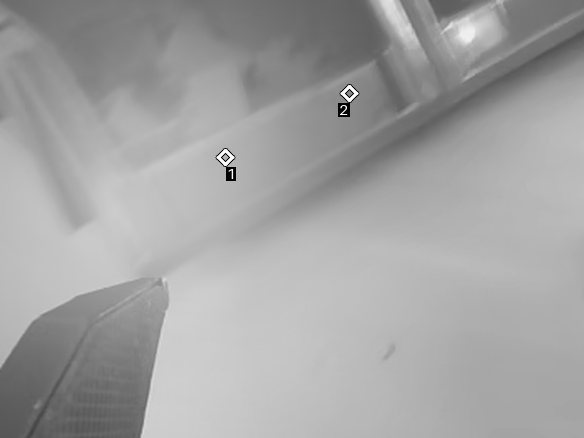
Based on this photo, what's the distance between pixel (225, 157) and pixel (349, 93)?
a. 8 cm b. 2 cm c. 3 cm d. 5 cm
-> d
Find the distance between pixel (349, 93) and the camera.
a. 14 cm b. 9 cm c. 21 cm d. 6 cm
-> c
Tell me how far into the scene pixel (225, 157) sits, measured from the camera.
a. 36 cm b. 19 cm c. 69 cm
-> b
